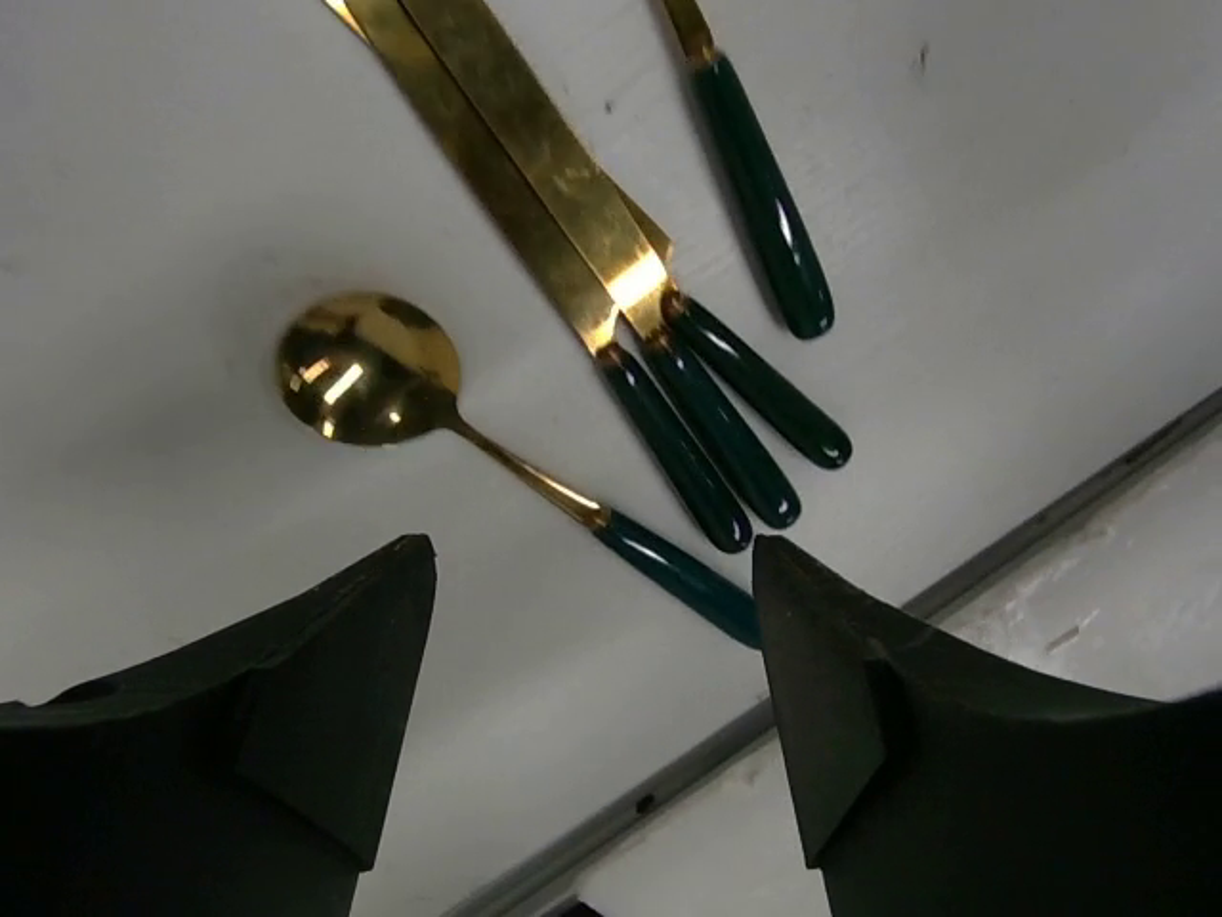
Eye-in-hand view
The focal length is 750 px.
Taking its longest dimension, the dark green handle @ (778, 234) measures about 0.077 m.
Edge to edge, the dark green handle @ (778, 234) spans 0.013 m.
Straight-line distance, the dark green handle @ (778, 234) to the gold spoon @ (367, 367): 0.111 m.
